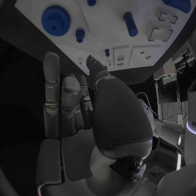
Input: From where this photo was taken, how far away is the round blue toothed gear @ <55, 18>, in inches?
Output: 3.0 in
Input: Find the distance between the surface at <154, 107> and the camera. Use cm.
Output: 122.2 cm
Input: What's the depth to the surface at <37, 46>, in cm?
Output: 14.4 cm
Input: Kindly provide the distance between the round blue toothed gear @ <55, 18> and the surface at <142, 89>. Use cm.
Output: 166.0 cm
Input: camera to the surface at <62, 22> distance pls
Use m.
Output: 0.091 m
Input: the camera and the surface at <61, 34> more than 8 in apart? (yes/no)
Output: No
